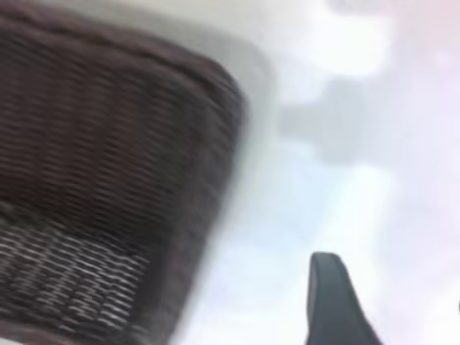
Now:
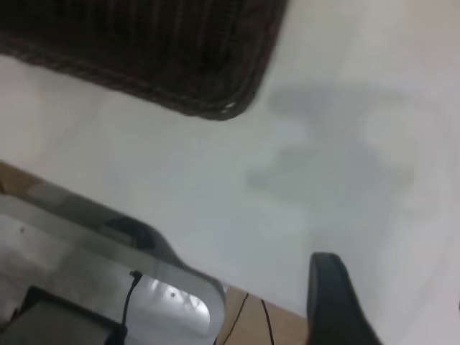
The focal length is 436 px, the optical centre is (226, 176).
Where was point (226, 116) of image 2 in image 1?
out of view
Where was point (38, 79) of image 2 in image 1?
out of view
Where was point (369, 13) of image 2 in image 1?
[349, 171]
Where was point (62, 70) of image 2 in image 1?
out of view
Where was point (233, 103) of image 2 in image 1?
out of view
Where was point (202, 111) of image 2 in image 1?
out of view
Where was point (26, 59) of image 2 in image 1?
out of view
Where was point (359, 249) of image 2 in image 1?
out of view
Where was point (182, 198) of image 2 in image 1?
out of view
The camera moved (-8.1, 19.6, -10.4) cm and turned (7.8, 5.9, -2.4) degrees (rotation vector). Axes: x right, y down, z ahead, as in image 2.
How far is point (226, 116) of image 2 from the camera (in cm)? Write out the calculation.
Match in image 1: out of view, so can't triangulate
Estimated depth ≈ 34.5 cm
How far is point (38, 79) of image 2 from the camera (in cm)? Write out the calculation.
Match in image 1: out of view, so can't triangulate
Estimated depth ≈ 45.2 cm
